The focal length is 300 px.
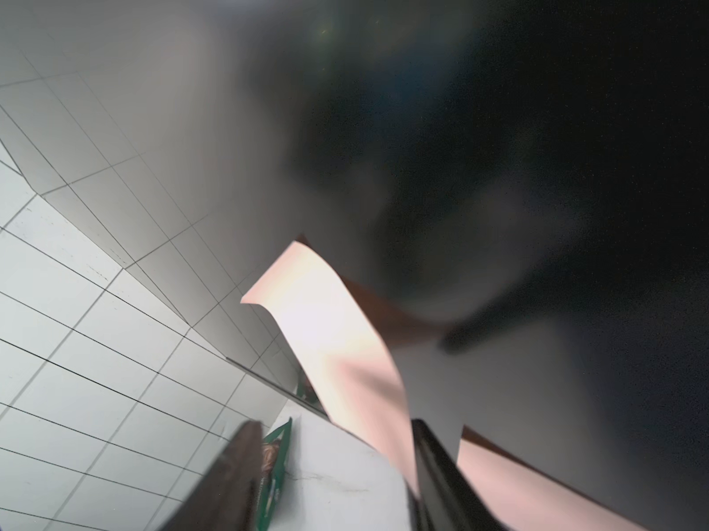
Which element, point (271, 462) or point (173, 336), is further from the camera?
point (173, 336)

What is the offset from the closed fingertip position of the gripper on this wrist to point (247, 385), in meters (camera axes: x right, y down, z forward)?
(-0.259, 0.225, 0.618)

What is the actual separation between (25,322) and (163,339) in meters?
0.216

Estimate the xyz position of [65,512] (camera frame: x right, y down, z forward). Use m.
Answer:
(-0.547, 0.435, 0.521)

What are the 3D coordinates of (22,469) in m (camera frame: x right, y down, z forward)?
(-0.587, 0.337, 0.482)

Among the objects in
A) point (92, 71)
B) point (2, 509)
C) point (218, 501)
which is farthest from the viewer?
point (2, 509)

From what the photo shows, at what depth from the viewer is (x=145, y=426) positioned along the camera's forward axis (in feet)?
1.930

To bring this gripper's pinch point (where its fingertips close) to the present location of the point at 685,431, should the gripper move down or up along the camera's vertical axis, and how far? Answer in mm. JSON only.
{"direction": "up", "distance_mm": 22}

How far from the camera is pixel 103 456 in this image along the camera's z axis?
55.0cm

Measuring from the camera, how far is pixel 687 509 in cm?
7.5

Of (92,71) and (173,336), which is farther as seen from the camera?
(173,336)

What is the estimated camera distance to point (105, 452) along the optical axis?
21.71 inches

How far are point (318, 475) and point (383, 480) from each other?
0.139 m

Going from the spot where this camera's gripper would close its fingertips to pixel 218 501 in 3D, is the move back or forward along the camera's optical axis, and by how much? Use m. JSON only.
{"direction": "back", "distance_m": 0.040}

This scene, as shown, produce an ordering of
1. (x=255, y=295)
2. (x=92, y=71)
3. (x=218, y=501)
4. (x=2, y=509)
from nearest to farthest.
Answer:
1. (x=218, y=501)
2. (x=92, y=71)
3. (x=255, y=295)
4. (x=2, y=509)

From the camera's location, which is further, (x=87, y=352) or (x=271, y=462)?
(x=87, y=352)

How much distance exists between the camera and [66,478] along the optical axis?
0.518 metres

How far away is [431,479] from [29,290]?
71.0cm

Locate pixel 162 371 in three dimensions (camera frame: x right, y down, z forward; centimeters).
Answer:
(-40.9, 21.0, 60.2)

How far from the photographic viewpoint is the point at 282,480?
559 mm

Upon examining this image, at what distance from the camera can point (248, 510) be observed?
6.1cm

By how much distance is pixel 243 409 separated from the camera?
71.0 cm

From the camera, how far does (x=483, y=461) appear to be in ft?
0.398

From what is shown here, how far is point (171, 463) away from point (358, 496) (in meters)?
0.452

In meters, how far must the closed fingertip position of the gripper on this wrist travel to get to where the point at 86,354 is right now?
0.668

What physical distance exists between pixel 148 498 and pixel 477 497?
82.3 cm

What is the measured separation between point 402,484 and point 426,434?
41.1 centimetres
